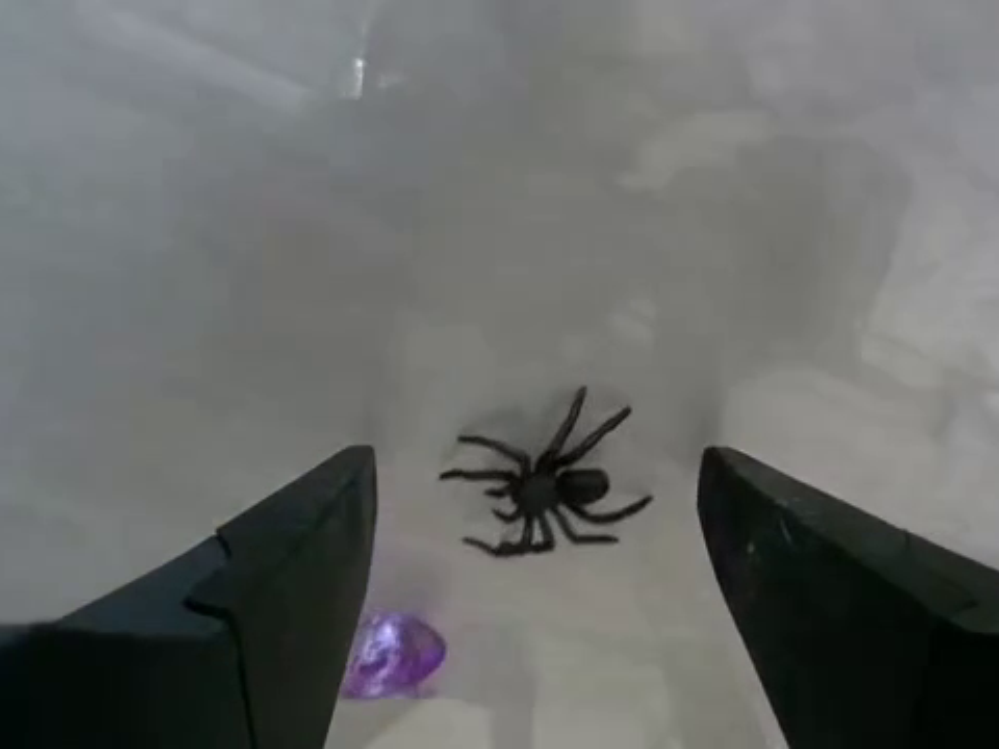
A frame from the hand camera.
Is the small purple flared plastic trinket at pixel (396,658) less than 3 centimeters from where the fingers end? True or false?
False

